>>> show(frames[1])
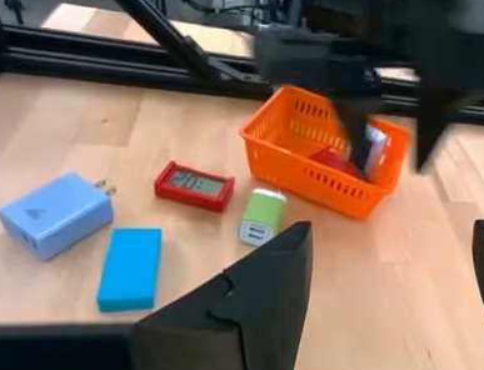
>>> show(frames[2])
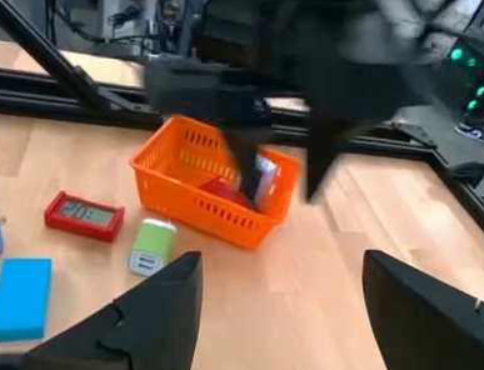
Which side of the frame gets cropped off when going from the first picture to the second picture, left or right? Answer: left
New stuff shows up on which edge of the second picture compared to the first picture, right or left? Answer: right
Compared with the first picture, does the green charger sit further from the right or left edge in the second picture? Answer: right
